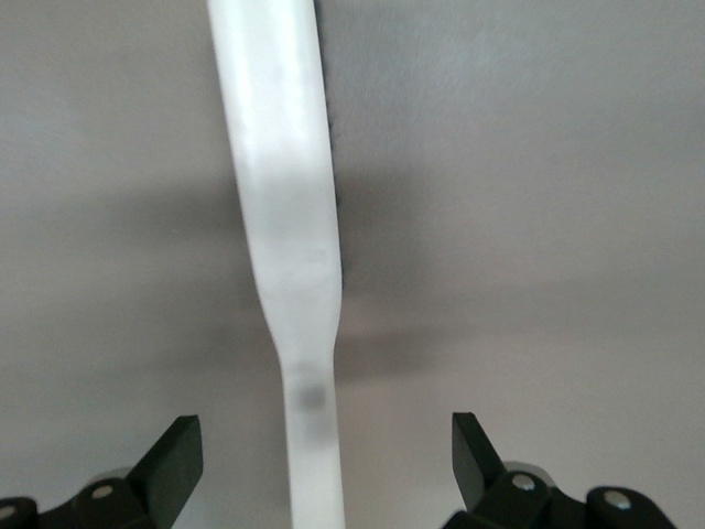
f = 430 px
Question: How far into the scene is pixel (358, 500), counting from the camera? (Unit: millimeters)
Answer: ~285 millimetres

Question: Estimate how far from the lens pixel (38, 135) is. (Unit: millimeters)
Answer: ~210 millimetres

Question: Pick the nearer of pixel (425, 106) and pixel (246, 368).
Answer: Pixel (425, 106)

Question: From where this photo was taken, how far away is pixel (604, 390)? (Unit: millimeters)
Answer: ~253 millimetres

